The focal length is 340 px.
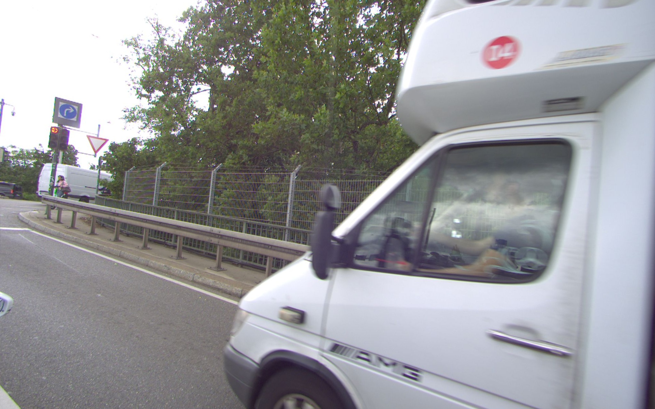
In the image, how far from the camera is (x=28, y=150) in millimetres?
47299

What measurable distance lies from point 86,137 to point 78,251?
9137 mm

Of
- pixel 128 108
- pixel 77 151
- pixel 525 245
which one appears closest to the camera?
pixel 525 245

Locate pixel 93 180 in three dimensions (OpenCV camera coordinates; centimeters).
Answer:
(-1628, -221, 2327)

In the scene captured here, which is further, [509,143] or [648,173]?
[509,143]

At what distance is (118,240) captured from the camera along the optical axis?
351 inches

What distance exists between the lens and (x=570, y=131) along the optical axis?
1.36 meters

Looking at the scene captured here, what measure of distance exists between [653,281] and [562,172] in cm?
54

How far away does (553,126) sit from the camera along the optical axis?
1.31 meters

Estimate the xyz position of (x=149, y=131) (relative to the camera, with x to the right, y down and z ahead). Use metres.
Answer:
(-9.77, -4.29, 18.32)

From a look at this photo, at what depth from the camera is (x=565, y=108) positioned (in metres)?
1.25

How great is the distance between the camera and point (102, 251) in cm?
787

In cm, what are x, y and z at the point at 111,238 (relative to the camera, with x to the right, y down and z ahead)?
(-605, 66, 937)

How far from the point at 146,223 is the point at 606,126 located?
28.7 feet

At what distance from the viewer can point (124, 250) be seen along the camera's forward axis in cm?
781

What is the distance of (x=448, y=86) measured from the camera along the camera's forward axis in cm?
126

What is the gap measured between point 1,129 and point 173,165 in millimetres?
19118

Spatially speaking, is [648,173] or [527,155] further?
[527,155]

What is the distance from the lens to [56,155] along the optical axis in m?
41.9

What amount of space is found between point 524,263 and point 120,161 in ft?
63.8

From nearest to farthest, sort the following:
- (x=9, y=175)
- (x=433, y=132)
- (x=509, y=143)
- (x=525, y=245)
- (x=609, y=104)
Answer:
(x=609, y=104), (x=509, y=143), (x=525, y=245), (x=433, y=132), (x=9, y=175)

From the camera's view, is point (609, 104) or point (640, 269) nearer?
point (640, 269)

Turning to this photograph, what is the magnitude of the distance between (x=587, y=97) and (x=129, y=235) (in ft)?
36.5
